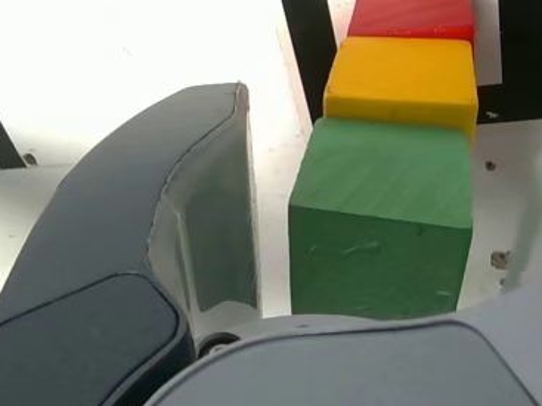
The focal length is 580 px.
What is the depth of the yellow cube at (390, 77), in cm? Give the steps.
Physical span ≈ 4.0 cm
Edges: (333, 69), (476, 91)
Span in pixels = √((476 - 333)² + (91 - 69)²) = 145 px
Depth = focal length × physical span / span in pixels = 580 × 4.0 / 145 = 16.0 cm
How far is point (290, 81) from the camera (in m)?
0.251
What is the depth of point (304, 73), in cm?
24.6
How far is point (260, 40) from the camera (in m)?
0.243
